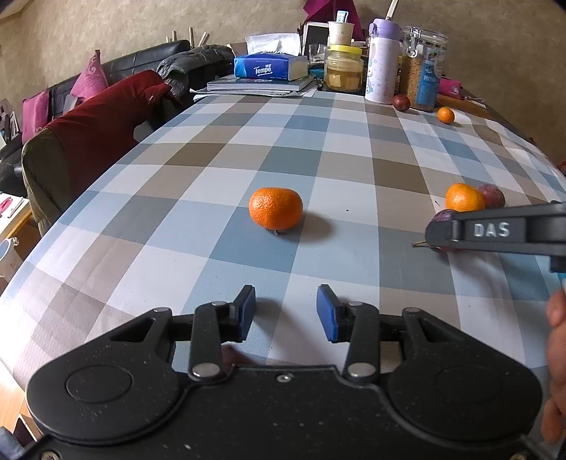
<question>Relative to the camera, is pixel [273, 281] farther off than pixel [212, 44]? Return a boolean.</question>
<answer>false</answer>
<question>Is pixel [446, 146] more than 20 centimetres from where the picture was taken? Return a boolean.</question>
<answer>true</answer>
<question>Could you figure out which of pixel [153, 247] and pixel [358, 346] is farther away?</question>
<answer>pixel [153, 247]</answer>
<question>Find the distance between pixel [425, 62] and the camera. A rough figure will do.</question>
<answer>41 centimetres</answer>
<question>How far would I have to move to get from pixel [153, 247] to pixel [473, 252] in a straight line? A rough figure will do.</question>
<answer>28 centimetres</answer>
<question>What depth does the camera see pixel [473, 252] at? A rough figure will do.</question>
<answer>20 centimetres</answer>
